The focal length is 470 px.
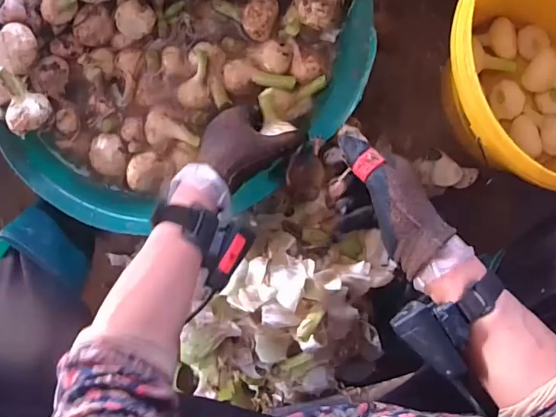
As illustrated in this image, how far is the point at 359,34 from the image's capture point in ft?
1.688

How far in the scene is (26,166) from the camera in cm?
58.5

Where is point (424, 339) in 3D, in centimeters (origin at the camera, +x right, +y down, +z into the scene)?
(11.5, 10.4, 34.9)

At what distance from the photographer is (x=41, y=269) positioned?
0.507 metres

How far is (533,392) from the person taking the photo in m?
0.318

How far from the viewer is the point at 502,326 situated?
338mm

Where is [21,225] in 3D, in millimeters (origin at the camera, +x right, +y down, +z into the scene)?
(-328, 28, 544)

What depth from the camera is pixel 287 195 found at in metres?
0.623

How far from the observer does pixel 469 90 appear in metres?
0.417

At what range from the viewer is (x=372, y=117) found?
665 mm

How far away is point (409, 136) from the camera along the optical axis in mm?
661
